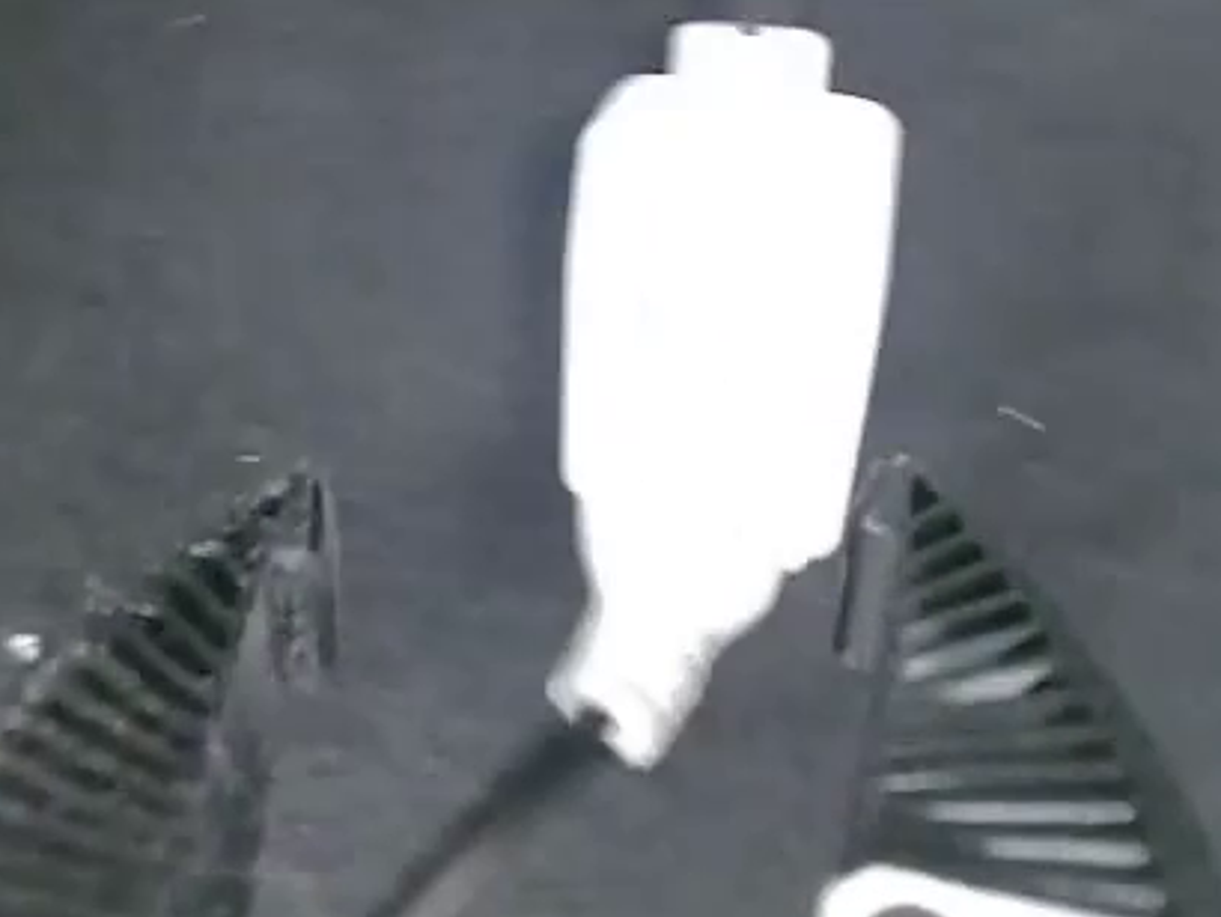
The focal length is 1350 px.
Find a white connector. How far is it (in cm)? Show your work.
Position in the image: (719, 382)
Opposite edges: (560, 382), (865, 412)
Size in pixels = √((865 - 560)² + (412 - 382)²) = 306 px
Real size ≈ 3.4 cm
Distance from the camera = focal length · real size / size in pixels = 1350 · 3.4 / 306 = 15.0 cm
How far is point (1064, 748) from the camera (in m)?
0.090
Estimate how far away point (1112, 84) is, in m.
0.148
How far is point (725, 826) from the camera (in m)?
0.210
